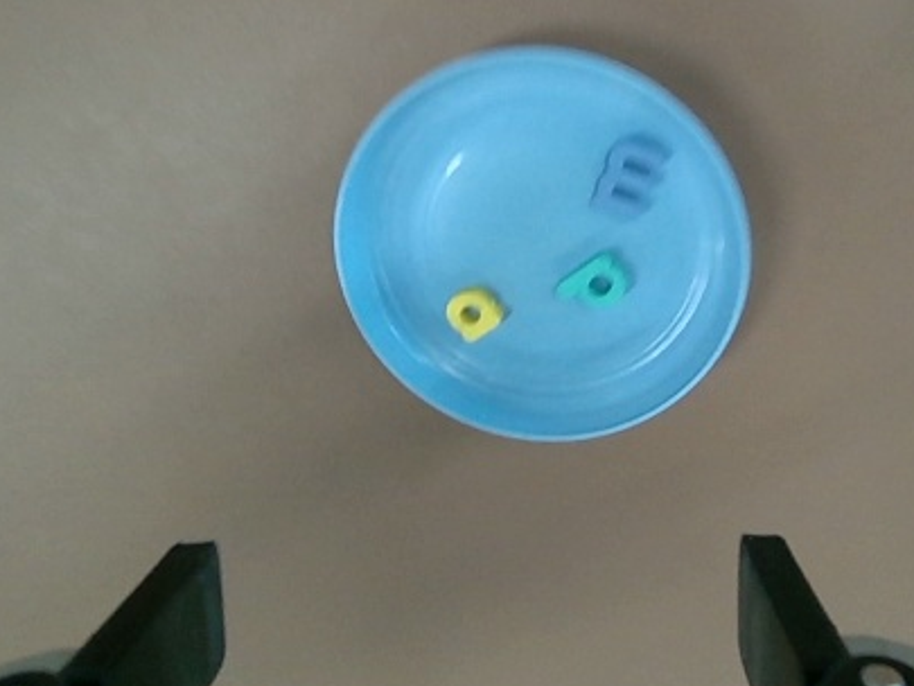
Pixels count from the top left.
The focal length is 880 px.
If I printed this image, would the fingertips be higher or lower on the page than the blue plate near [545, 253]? lower
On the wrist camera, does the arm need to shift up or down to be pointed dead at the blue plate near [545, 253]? up
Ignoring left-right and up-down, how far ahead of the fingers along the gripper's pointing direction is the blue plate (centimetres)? 27.5 cm
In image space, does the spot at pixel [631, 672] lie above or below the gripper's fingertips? below
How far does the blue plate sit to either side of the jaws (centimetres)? right by 1.2 cm
